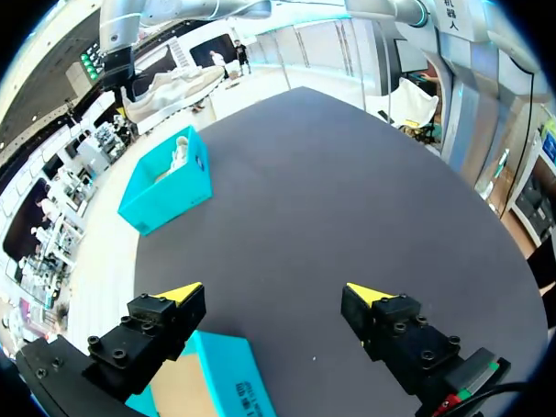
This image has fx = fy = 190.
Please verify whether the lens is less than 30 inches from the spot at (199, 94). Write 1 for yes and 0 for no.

1

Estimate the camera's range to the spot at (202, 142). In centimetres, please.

74.5

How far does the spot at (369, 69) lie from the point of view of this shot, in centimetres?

249.5

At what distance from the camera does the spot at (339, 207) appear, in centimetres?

41.2

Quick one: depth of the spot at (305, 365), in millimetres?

236

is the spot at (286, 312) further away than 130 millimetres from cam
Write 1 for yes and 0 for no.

1

